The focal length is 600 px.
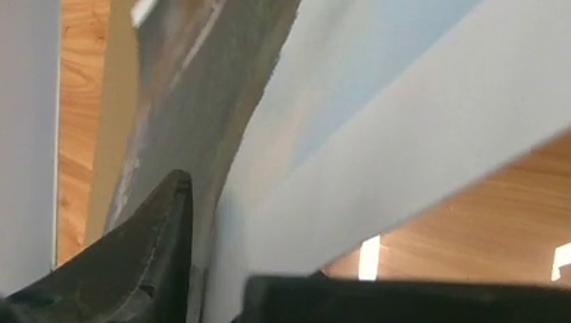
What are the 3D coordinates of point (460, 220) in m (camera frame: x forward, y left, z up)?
(0.383, -0.105, -0.035)

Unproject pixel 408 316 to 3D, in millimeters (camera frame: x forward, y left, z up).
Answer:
(34, -7, -8)

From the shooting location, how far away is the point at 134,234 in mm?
98

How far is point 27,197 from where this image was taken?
0.849 m

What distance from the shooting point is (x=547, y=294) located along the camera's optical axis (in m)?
0.036

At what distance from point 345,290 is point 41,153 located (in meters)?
0.891

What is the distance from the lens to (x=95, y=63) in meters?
0.684

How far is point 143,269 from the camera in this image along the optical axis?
0.282ft

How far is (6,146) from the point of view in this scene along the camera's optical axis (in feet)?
2.658

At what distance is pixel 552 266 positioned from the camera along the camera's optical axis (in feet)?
1.144

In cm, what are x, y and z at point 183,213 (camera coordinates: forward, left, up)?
(12.3, 2.1, -1.0)

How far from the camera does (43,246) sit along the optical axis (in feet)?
2.911

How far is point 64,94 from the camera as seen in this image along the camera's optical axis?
0.746 m
